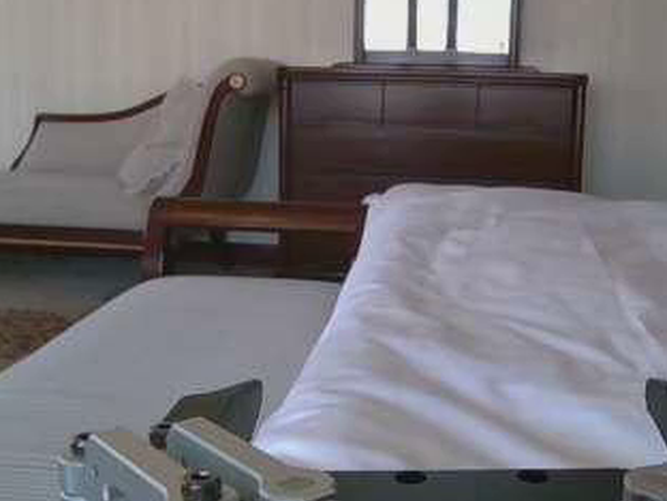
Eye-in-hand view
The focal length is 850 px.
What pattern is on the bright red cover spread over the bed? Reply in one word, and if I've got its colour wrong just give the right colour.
White

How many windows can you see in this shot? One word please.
One

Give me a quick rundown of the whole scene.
It's a bedroom seen from a gripper camera, with grey metal gripper parts along the bottom edge. A bed with a rumpled white cover folded over part of it fills the foreground, with a dark wooden frame at its far end. Behind it are a pale upholstered chaise with wooden trim on the left and a dark wooden chest or cabinet against the wall.

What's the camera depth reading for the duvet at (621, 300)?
0.86 m

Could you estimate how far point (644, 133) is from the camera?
3.46 m

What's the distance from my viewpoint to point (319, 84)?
3.16 m

